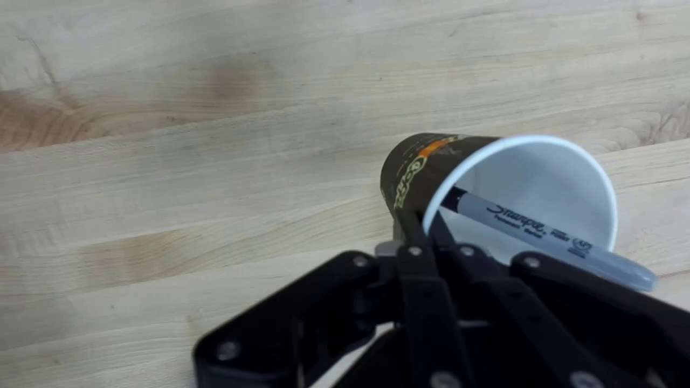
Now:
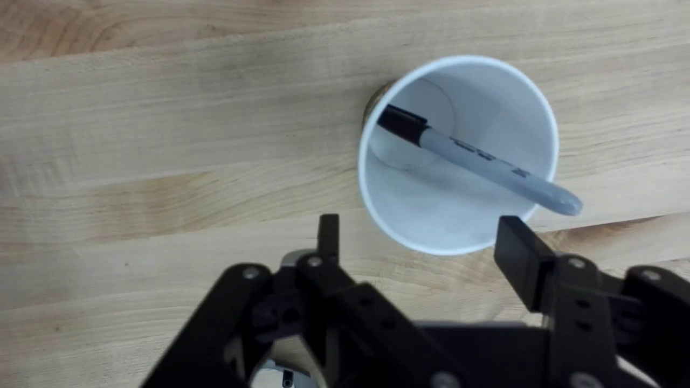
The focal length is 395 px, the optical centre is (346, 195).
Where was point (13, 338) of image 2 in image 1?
[19, 371]
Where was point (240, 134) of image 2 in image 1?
[201, 199]
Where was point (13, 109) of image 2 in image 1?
[10, 189]
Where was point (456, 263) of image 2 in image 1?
hidden
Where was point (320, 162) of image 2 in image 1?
[269, 217]
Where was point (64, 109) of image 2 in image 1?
[53, 187]
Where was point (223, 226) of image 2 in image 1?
[192, 272]
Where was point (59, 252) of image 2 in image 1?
[54, 300]
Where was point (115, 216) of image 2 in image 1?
[100, 269]
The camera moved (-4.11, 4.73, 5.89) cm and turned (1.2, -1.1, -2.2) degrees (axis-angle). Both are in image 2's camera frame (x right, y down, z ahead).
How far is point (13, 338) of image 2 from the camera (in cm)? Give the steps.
Same point in image 1: (19, 371)
Lens distortion: small
Corrected for the turn = (19, 371) rotated by (-1.2, 1.1, 2.2) degrees = (22, 366)
Parallax in y = 366 - 338 = 28 px
Pixels from centre = 366 - 195 = 171 px
Depth = (focal length * move down - pixels from centre * move ahead) / parallax = (395 * 4.73 - 171 * 5.89) / 28 = (1868.35 - 1007.19) / 28 = 861.16 / 28 = 30.8 cm
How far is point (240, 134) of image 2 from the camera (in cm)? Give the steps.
Same point in image 1: (201, 199)
Lens distortion: small
Corrected for the turn = (201, 199) rotated by (-1.2, 1.1, 2.2) degrees = (209, 202)
Parallax in y = 202 - 134 = 68 px
Pixels from centre = 202 - 195 = 7 px
Depth = (focal length * move down - pixels from centre * move ahead) / parallax = (395 * 4.73 - 7 * 5.89) / 68 = (1868.35 - 41.23) / 68 = 1827.12 / 68 = 26.9 cm
